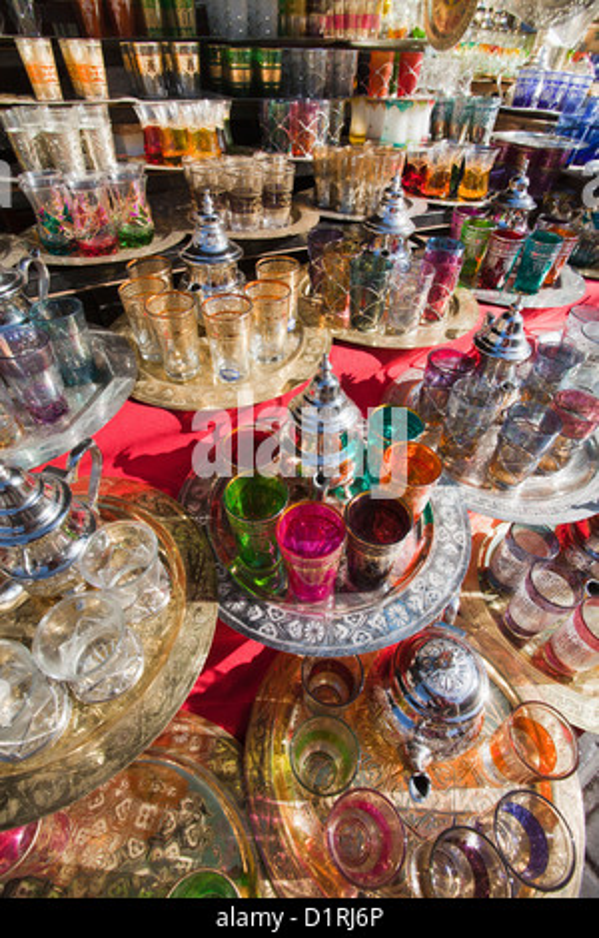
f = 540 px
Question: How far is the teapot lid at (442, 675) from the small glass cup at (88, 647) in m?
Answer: 0.314 metres.

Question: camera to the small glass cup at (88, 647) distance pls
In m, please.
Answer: 0.445 metres.

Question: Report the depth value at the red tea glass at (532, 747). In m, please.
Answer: 0.520 metres.

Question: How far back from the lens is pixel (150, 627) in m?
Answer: 0.465 metres.

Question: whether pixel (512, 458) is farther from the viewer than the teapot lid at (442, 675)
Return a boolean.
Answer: True

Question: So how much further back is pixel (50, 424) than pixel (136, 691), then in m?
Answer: 0.140 metres.

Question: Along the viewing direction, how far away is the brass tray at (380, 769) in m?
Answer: 0.506 metres.

